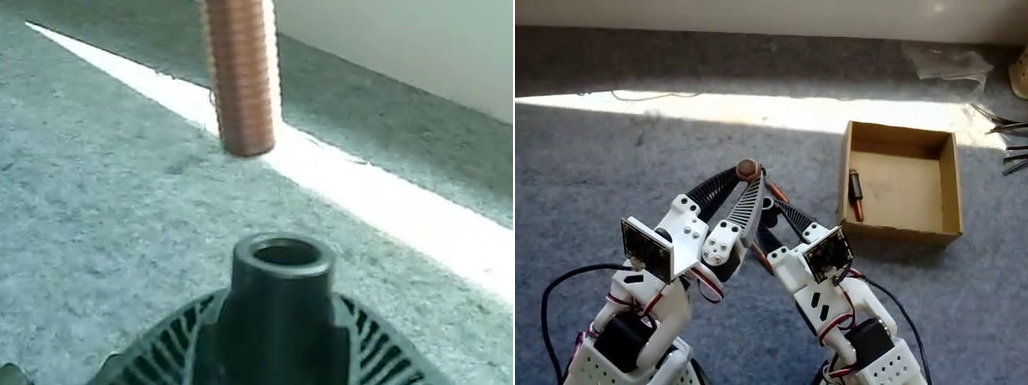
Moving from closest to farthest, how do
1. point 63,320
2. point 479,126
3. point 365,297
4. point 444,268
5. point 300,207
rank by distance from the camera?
point 63,320, point 365,297, point 444,268, point 300,207, point 479,126

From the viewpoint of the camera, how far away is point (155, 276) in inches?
12.09

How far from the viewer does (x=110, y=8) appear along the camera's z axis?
594 mm

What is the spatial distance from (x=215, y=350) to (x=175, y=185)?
0.254 metres

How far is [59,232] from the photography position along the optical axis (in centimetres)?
32.8

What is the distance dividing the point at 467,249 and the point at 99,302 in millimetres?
192

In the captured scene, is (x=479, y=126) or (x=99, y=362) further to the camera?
(x=479, y=126)

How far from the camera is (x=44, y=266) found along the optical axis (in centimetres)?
30.8

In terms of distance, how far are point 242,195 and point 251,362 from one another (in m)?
0.247

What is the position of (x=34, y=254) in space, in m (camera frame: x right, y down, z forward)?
(-0.107, 0.030, 0.315)

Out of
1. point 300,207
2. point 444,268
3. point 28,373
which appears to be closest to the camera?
point 28,373

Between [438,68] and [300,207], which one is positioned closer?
[300,207]

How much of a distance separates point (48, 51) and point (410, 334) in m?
0.365

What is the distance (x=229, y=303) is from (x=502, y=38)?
0.398m

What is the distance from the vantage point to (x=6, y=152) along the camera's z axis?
1.264 ft

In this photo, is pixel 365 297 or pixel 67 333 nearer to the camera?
pixel 67 333

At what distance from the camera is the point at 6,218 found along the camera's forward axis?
33.6cm

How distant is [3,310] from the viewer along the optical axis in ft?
0.935

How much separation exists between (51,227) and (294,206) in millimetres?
129

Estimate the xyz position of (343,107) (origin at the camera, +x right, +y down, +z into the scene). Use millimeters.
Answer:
(65, -64, 467)

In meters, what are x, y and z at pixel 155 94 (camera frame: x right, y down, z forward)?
(-0.072, -0.070, 0.460)

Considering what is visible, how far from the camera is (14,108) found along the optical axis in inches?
16.90

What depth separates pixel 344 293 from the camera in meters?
0.305
